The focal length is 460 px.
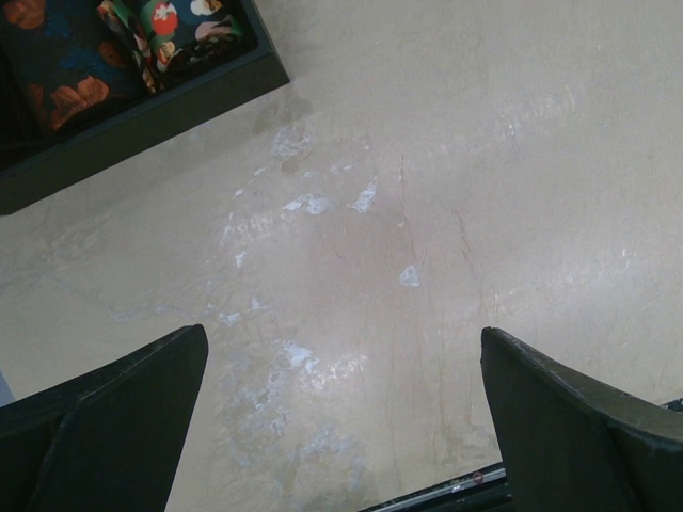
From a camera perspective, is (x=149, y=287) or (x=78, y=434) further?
(x=149, y=287)

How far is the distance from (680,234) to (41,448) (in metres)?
0.428

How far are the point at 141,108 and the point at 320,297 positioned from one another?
0.182 metres

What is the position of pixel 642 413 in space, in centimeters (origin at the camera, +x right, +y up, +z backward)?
(5.2, -2.7, -7.6)

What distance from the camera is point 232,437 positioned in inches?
15.30

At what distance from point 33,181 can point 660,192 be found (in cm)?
45.8

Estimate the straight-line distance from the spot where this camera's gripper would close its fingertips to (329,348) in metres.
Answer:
0.232

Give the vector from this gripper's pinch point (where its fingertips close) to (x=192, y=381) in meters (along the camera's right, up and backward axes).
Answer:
(-0.044, -0.012, 0.011)

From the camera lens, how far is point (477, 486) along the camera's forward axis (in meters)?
0.389

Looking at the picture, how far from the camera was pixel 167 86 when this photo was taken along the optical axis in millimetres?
294

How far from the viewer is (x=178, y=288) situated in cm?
37.2

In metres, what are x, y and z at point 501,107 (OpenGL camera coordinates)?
(0.122, 0.113, -0.345)

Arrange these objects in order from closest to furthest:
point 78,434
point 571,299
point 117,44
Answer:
point 78,434, point 117,44, point 571,299

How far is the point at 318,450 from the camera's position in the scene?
0.388 m

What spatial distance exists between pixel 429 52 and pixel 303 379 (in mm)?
274

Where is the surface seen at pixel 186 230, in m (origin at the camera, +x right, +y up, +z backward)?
(-0.121, 0.019, -0.365)

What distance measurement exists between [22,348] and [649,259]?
0.512 metres

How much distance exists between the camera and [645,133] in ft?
1.129

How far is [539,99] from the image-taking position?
0.343 meters

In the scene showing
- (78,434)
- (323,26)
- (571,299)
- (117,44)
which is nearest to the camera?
(78,434)

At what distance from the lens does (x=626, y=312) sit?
14.34 inches

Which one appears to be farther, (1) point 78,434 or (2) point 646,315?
(2) point 646,315

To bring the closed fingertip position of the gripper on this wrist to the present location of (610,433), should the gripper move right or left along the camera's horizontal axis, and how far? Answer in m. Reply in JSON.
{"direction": "right", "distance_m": 0.042}

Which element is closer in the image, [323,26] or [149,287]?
[323,26]

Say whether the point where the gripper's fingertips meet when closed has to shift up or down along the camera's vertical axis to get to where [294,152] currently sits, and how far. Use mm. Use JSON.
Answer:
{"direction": "up", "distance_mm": 104}

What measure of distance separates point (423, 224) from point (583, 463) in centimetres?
28.9

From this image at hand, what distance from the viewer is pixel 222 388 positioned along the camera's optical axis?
1.255ft
